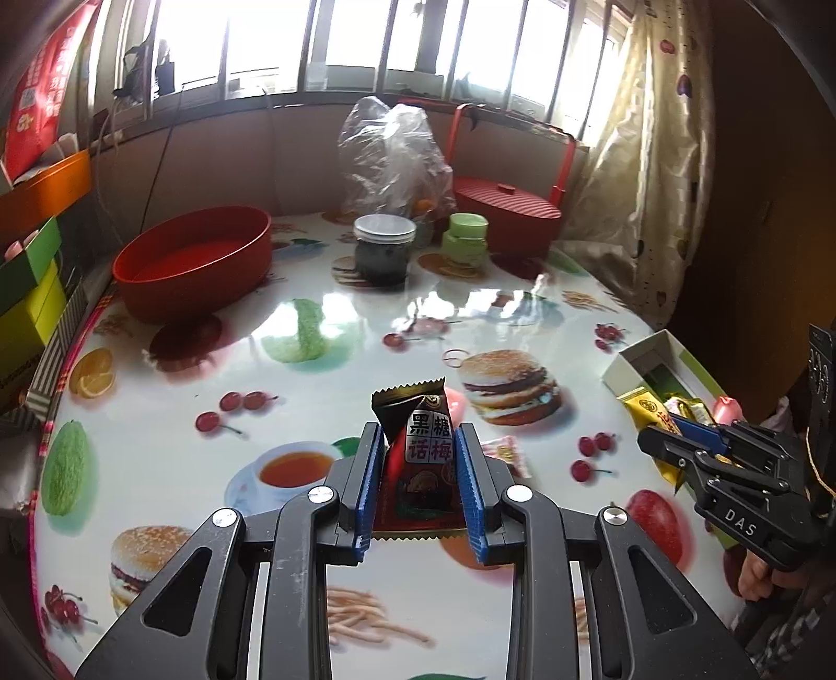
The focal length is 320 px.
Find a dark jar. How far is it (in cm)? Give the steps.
Location: (381, 250)
Edge pixels: (355, 250), (411, 250)
Size in pixels = 411 - 355 = 56 px
Physical size ≈ 6.6 cm
Distance from the camera = focal length · physical size / size in pixels = 320 · 6.6 / 56 = 37.7 cm
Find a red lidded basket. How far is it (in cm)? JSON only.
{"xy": [506, 209], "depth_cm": 43.3}
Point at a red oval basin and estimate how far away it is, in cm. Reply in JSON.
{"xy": [193, 261], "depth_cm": 35.3}
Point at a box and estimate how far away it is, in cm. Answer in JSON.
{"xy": [627, 366], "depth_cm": 25.8}
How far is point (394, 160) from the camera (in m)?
0.369
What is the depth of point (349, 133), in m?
0.375
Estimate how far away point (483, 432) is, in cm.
23.3
